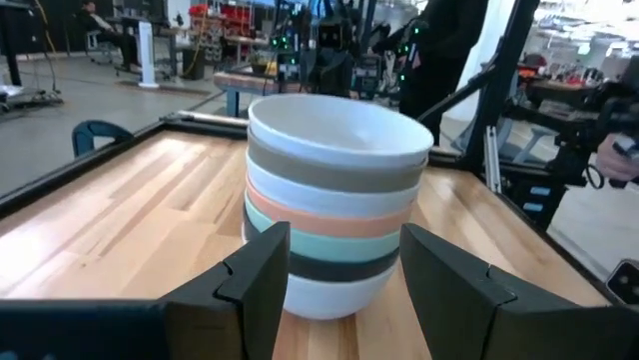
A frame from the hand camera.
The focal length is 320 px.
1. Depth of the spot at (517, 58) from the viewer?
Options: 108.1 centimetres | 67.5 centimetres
67.5 centimetres
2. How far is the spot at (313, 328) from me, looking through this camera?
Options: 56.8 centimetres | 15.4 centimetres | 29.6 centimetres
29.6 centimetres
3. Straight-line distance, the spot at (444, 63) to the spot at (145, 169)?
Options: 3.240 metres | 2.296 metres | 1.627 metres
1.627 metres
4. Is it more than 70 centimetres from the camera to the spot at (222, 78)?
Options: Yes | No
Yes
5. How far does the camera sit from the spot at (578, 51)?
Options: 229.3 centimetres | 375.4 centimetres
375.4 centimetres
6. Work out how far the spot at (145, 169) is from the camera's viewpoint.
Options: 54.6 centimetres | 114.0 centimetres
54.6 centimetres
